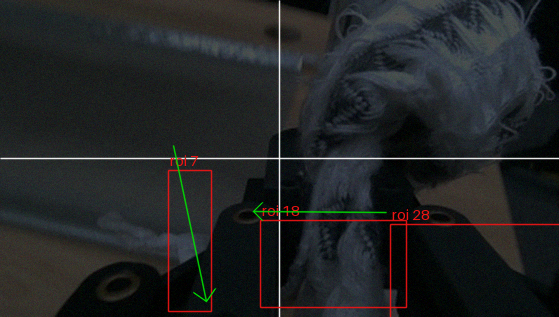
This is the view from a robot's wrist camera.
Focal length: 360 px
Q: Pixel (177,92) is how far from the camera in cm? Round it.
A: 34
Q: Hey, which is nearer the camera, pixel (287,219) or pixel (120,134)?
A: pixel (287,219)
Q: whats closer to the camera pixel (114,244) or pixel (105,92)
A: pixel (114,244)
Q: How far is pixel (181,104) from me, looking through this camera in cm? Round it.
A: 33
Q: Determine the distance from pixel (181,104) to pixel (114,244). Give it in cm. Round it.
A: 15
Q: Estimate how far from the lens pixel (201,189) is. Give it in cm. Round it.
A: 26
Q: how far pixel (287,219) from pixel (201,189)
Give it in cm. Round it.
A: 18
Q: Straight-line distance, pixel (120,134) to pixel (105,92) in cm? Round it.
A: 6
